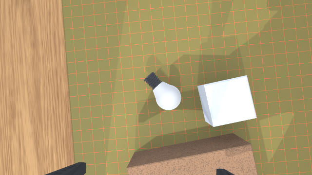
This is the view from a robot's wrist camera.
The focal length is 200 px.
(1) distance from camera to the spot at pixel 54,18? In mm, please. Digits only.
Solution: 852
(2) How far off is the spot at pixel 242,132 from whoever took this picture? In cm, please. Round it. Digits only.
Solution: 22
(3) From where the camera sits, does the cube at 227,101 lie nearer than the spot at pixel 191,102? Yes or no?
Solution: Yes.
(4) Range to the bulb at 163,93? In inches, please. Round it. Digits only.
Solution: 8
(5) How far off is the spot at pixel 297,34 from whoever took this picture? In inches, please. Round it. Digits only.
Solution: 8
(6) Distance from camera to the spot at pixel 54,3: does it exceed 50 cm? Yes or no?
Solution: Yes.
